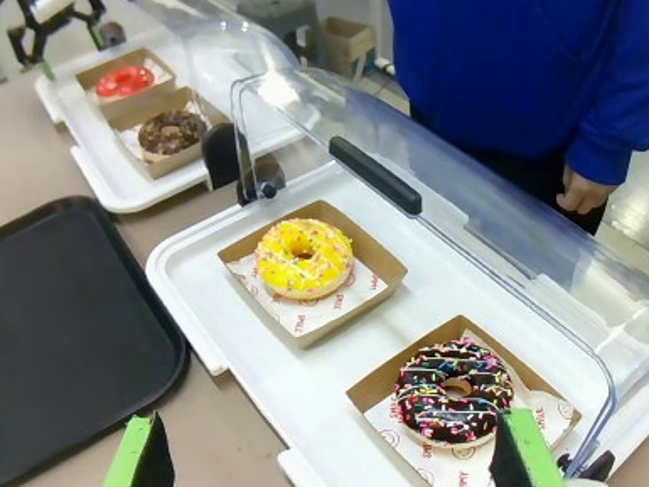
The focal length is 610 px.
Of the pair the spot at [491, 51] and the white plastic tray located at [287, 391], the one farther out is the spot at [491, 51].
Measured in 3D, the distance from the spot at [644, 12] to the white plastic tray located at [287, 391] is 19.3 in.
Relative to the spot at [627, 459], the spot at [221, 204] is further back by 10.8 in.
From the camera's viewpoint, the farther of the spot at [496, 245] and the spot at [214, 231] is the spot at [214, 231].
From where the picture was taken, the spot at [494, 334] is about 21.2 in away.
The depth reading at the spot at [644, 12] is 19.9 in.
